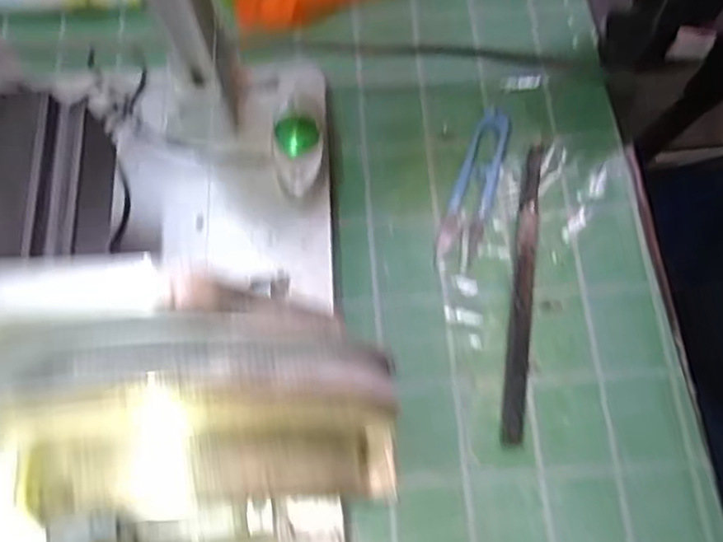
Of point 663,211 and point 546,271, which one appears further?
point 663,211

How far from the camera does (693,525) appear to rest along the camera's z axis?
0.33 meters

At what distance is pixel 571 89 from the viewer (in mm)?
405

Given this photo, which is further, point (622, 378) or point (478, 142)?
point (478, 142)

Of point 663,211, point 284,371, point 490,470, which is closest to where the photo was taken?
point 284,371

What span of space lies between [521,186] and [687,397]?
5.66 inches

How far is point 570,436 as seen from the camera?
34.0 cm

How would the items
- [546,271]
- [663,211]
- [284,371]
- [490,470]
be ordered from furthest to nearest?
[663,211] → [546,271] → [490,470] → [284,371]

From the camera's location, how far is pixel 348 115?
399mm

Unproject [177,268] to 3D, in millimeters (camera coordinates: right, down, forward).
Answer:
(-43, -1, 154)

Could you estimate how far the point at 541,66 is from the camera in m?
0.40

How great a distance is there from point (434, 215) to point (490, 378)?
0.321 ft

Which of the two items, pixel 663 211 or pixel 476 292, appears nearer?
pixel 476 292

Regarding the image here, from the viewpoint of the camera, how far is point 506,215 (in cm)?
37.7

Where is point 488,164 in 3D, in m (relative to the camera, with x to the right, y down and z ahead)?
(0.074, -0.062, 0.384)

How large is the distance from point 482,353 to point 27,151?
240mm

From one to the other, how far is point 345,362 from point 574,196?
0.846ft

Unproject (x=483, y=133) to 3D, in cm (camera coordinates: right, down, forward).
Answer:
(7.3, -8.2, 39.2)

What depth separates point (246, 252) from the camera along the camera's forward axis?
0.35 meters

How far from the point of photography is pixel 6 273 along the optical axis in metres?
0.15

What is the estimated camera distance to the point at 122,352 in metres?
0.15

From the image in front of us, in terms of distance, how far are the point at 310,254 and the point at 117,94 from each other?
5.79 inches

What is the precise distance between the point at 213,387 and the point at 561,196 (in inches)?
11.31
